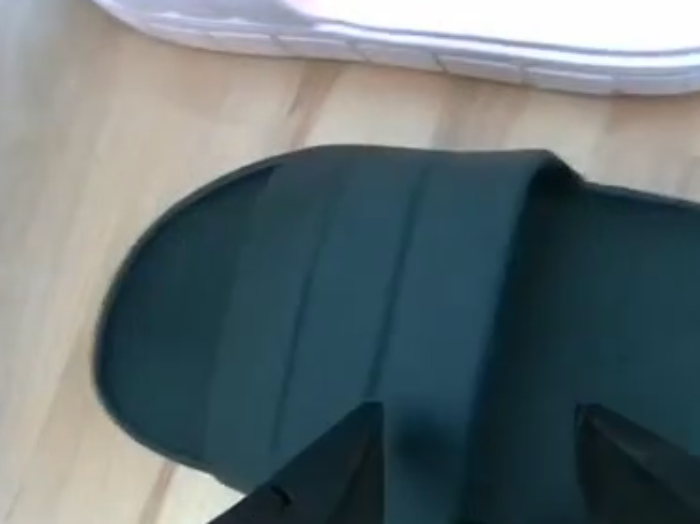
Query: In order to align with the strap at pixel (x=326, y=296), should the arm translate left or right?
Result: My answer: left.
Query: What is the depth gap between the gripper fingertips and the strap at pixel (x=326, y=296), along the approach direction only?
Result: About 1.2 in, forward only.
